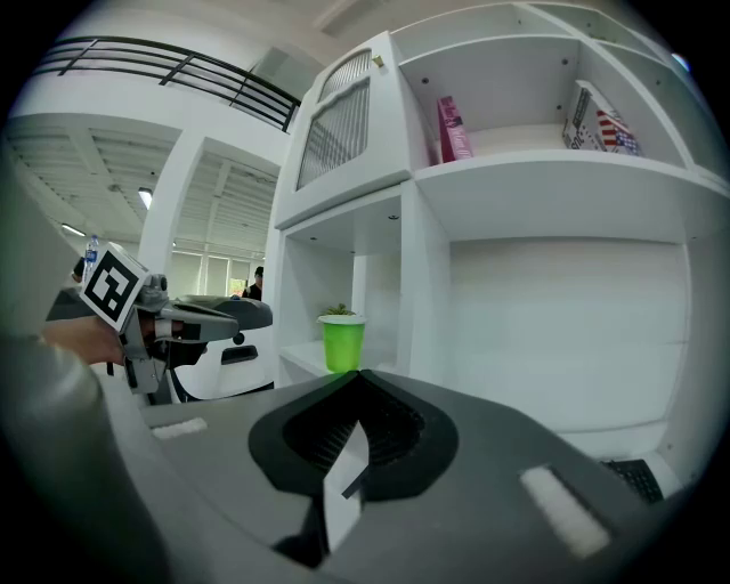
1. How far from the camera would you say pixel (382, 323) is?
Roughly 20.1 in
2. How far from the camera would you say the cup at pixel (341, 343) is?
Roughly 9.1 in
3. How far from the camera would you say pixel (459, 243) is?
Roughly 14.9 in
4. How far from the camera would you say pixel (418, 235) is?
Roughly 6.8 in
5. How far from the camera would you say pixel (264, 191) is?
Roughly 79.2 in
